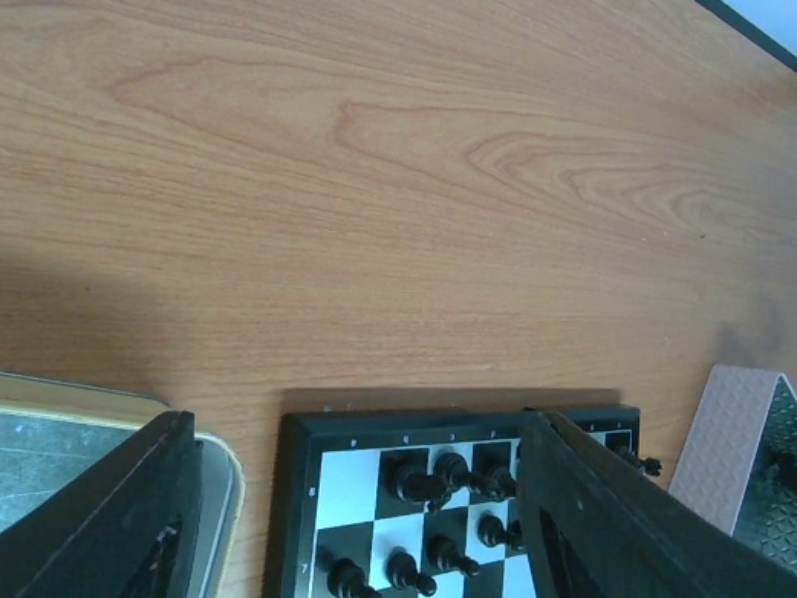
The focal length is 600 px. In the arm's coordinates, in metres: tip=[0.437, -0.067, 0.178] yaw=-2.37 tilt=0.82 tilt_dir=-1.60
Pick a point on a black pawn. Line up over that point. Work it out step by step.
Black pawn: at (404, 574)
Going straight down, the gripper lands at: (100, 361)
Offset right in the picture ~ 0.132 m
Offset up in the picture ~ -0.104 m
Picture right, in the arm's axes = (cos(yaw), sin(yaw)) = (cos(-2.37), sin(-2.37)) = (-0.717, -0.697)
Picture up, in the arm's axes = (-sin(yaw), cos(yaw)) = (0.697, -0.717)
Move = offset right * picture right + offset up * picture up = 0.132 * (-0.717, -0.697) + (-0.104) * (0.697, -0.717) = (-0.167, -0.017) m
Goal = tip + move = (0.437, -0.067) + (-0.167, -0.017) = (0.270, -0.084) m
Length of the move = sqrt((-0.167)**2 + (-0.017)**2) = 0.168 m
Already lined up (within 0.02 m)? 0.168 >= 0.02, so no
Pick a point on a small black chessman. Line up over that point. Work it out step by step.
Small black chessman: at (396, 505)
Going straight down, the gripper lands at: (100, 361)
Offset right in the picture ~ 0.133 m
Offset up in the picture ~ -0.075 m
Picture right, in the arm's axes = (cos(yaw), sin(yaw)) = (cos(-2.37), sin(-2.37)) = (-0.717, -0.697)
Picture up, in the arm's axes = (-sin(yaw), cos(yaw)) = (0.697, -0.717)
Move = offset right * picture right + offset up * picture up = 0.133 * (-0.717, -0.697) + (-0.075) * (0.697, -0.717) = (-0.148, -0.039) m
Goal = tip + move = (0.437, -0.067) + (-0.148, -0.039) = (0.289, -0.106) m
Length of the move = sqrt((-0.148)**2 + (-0.039)**2) = 0.153 m
Already lined up (within 0.02 m)? 0.153 >= 0.02, so no
